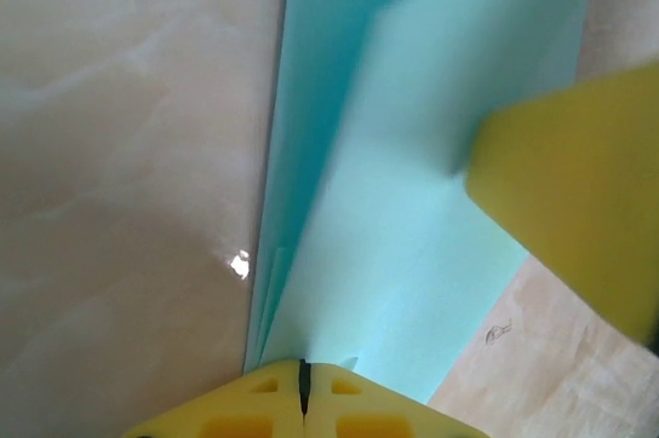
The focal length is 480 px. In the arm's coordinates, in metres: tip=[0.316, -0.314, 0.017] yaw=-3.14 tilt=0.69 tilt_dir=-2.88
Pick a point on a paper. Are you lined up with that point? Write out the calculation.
Paper: at (399, 268)
Spot straight below the gripper: (296, 381)
Error right in the picture: about 0.025 m
Error up in the picture: about 0.019 m
Picture right, in the arm's axes = (cos(yaw), sin(yaw)) = (cos(-3.14), sin(-3.14)) = (-1.000, -0.002)
Picture up, in the arm's axes = (-sin(yaw), cos(yaw)) = (0.002, -1.000)
Move = error right * picture right + error up * picture up = 0.025 * (-1.000, -0.002) + 0.019 * (0.002, -1.000) = (-0.025, -0.019) m
Goal = tip + move = (0.316, -0.314) + (-0.025, -0.019) = (0.291, -0.333) m
Distance to move = sqrt((-0.025)^2 + (-0.019)^2) = 0.031 m
Lined up (within 0.02 m)? 0.031 >= 0.02, so no
